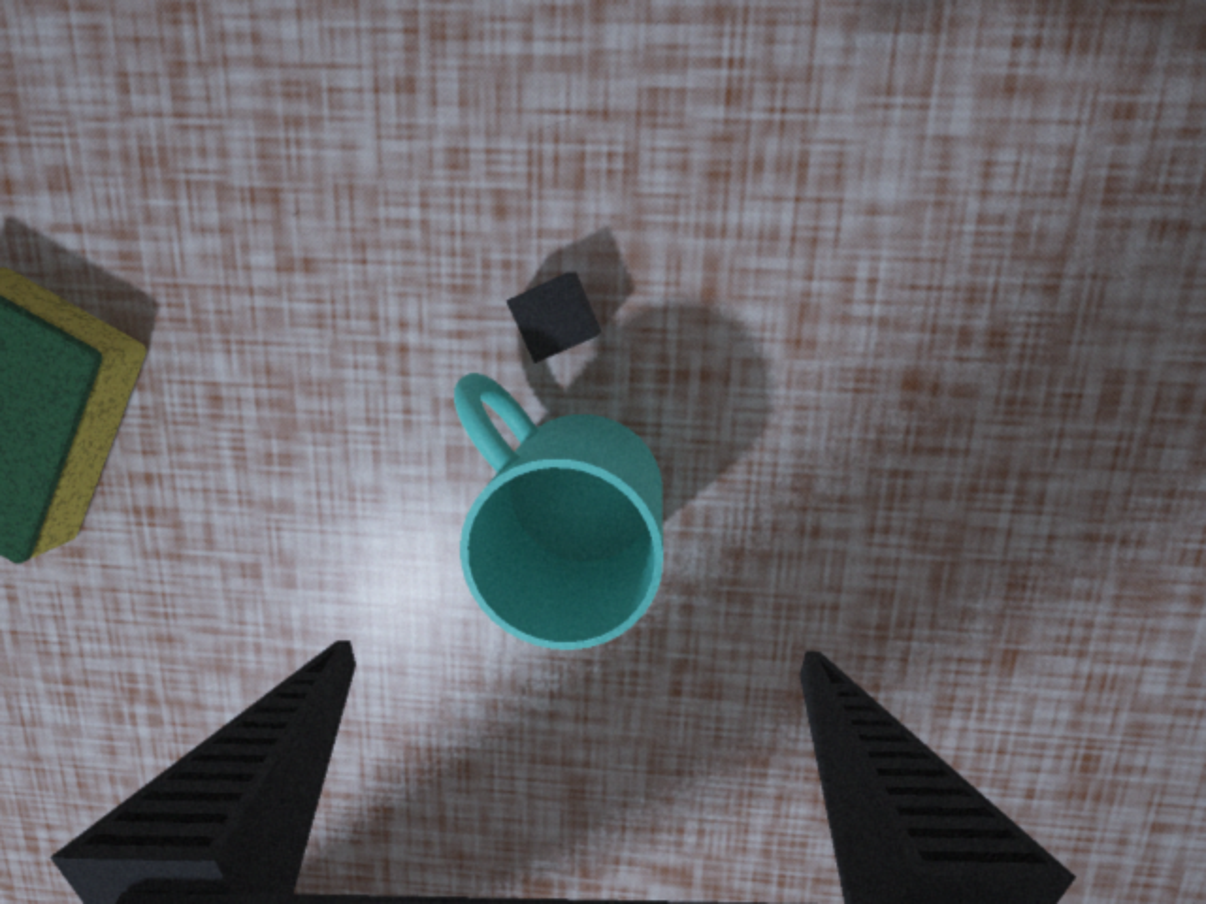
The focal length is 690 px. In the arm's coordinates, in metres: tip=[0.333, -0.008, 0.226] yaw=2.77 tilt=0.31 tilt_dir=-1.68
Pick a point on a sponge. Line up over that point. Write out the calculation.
Sponge: at (55, 413)
Where the gripper would land: (628, 423)
Gap right in the picture ≈ -0.248 m
Gap up in the picture ≈ 0.000 m
Picture right, in the arm's axes = (cos(yaw), sin(yaw)) = (cos(2.77), sin(2.77)) = (-0.932, 0.363)
Picture up, in the arm's axes = (-sin(yaw), cos(yaw)) = (-0.363, -0.932)
Move = gap right * picture right + gap up * picture up = -0.248 * (-0.932, 0.363) + 0.000 * (-0.363, -0.932) = (0.231, -0.090) m
Target = tip + move = (0.333, -0.008) + (0.231, -0.090) = (0.564, -0.098) m
Length of the move = sqrt(0.231^2 + (-0.090)^2) = 0.248 m
Lined up before moving (within 0.02 m)? 0.248 >= 0.02, so no
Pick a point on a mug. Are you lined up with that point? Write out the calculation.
Mug: at (560, 522)
Where the gripper would land: (628, 423)
Gap right in the picture ≈ -0.030 m
Gap up in the picture ≈ -0.049 m
Picture right, in the arm's axes = (cos(yaw), sin(yaw)) = (cos(2.77), sin(2.77)) = (-0.932, 0.363)
Picture up, in the arm's axes = (-sin(yaw), cos(yaw)) = (-0.363, -0.932)
Move = gap right * picture right + gap up * picture up = -0.030 * (-0.932, 0.363) + (-0.049) * (-0.363, -0.932) = (0.046, 0.035) m
Target = tip + move = (0.333, -0.008) + (0.046, 0.035) = (0.379, 0.027) m
Length of the move = sqrt(0.046^2 + 0.035^2) = 0.058 m
Lined up (within 0.02 m)? 0.058 >= 0.02, so no
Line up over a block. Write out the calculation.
Block: at (554, 317)
Where the gripper would land: (628, 423)
Gap right in the picture ≈ -0.030 m
Gap up in the picture ≈ 0.047 m
Picture right, in the arm's axes = (cos(yaw), sin(yaw)) = (cos(2.77), sin(2.77)) = (-0.932, 0.363)
Picture up, in the arm's axes = (-sin(yaw), cos(yaw)) = (-0.363, -0.932)
Move = gap right * picture right + gap up * picture up = -0.030 * (-0.932, 0.363) + 0.047 * (-0.363, -0.932) = (0.011, -0.055) m
Target = tip + move = (0.333, -0.008) + (0.011, -0.055) = (0.344, -0.063) m
Length of the move = sqrt(0.011^2 + (-0.055)^2) = 0.056 m
Lined up before moving (within 0.02 m)? 0.056 >= 0.02, so no
